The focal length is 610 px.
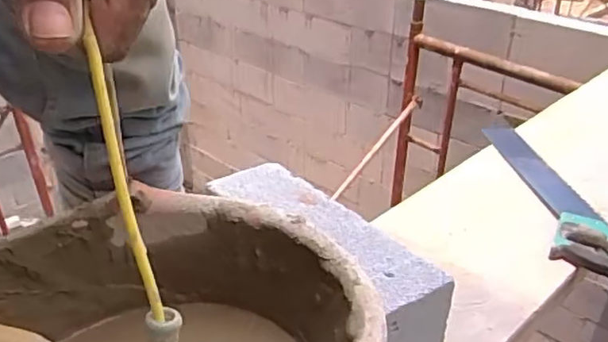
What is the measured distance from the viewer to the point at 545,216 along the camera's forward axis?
100.5 centimetres

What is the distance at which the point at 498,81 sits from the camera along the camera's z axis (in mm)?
2502

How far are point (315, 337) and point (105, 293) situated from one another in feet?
0.579

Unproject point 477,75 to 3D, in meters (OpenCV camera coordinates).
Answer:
(0.710, -0.380, 2.551)

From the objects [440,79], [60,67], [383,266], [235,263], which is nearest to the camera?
[60,67]

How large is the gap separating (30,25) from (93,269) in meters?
0.297

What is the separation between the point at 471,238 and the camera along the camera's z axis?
100.5cm

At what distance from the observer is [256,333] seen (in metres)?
0.502

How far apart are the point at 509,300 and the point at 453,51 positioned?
1331mm

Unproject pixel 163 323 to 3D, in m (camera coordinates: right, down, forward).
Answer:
(-0.064, 0.070, 0.271)

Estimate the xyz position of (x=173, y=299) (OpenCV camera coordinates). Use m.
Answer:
(-0.114, 0.113, 0.523)

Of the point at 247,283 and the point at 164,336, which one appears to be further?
the point at 247,283

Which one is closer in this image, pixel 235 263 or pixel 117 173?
pixel 117 173

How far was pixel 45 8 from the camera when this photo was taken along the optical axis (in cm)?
22.0

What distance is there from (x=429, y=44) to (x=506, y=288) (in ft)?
4.540

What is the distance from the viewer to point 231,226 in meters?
0.485

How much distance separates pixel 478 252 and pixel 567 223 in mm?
147

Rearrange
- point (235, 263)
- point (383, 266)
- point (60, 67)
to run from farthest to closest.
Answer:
point (383, 266), point (235, 263), point (60, 67)

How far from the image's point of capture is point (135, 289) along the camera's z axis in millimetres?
500

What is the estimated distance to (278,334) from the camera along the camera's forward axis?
49.8 cm

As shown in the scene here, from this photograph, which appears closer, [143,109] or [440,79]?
[143,109]

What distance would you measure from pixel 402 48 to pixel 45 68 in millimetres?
2560

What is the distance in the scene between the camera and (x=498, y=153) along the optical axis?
3.923 ft
